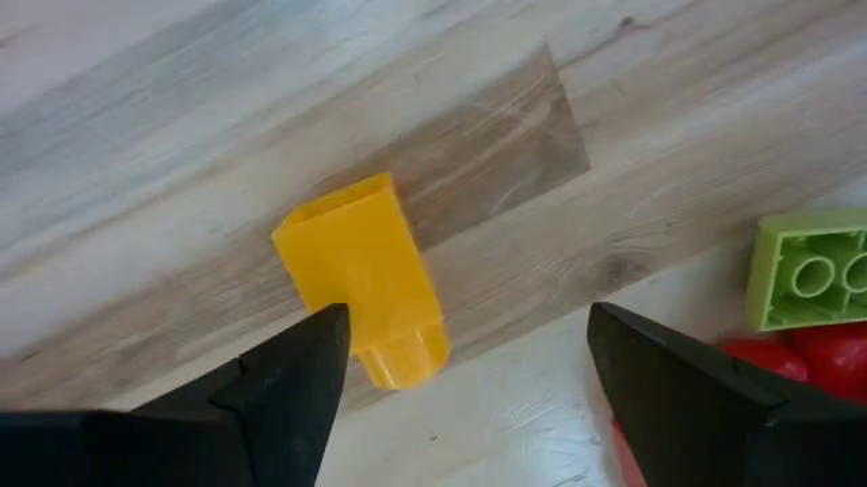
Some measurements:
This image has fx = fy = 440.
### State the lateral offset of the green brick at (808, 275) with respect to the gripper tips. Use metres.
right: 0.11 metres

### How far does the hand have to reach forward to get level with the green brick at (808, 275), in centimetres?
3 centimetres

